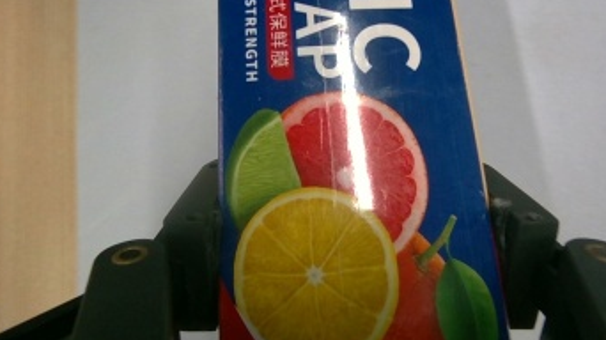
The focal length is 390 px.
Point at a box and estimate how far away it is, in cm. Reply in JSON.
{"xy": [362, 296], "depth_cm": 6.8}
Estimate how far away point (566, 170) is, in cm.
15.2
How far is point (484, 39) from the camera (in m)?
0.165
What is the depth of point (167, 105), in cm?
17.2
